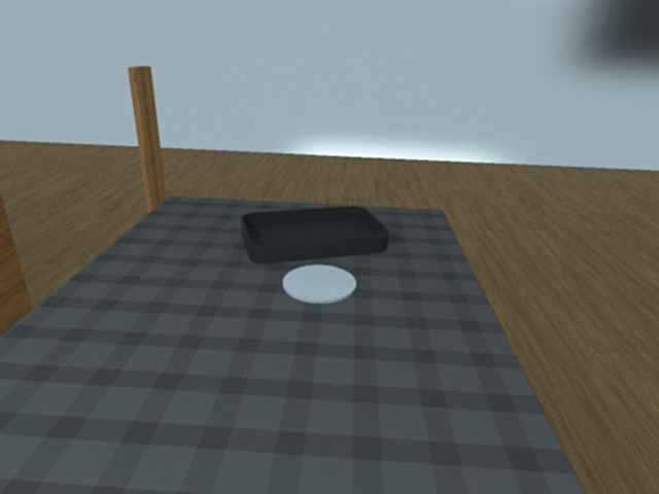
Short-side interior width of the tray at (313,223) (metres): 0.127
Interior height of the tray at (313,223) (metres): 0.024
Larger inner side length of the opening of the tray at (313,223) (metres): 0.203
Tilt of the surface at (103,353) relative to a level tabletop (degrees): 0
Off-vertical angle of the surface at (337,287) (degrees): 90
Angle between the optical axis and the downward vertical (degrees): 66
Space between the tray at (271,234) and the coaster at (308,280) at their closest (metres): 0.025
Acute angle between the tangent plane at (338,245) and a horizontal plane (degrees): 89
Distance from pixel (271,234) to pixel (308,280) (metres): 0.163
